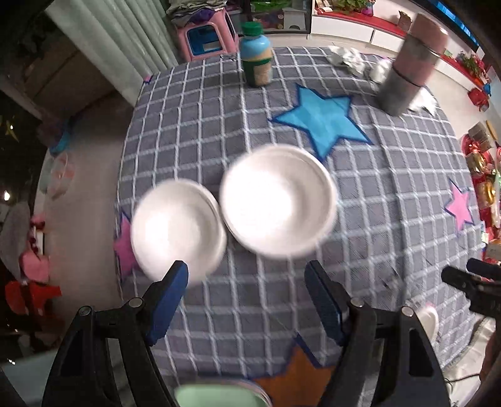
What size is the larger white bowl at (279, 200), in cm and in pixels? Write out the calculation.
True span ≈ 15.3 cm
Edge pixels: (238, 158), (319, 244)
Apparent span = √((319 − 238)² + (244 − 158)²) = 118 px
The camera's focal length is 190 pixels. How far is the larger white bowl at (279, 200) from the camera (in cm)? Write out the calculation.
Distance = focal length × true span ÷ apparent span = 190 × 15.3 ÷ 118 = 24.6 cm
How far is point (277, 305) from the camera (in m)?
0.25
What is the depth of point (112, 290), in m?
0.91
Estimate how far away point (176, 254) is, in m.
0.27
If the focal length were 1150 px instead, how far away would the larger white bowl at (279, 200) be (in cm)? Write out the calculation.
Distance = focal length × true span ÷ apparent span = 1150 × 15.3 ÷ 118 = 149.1 cm
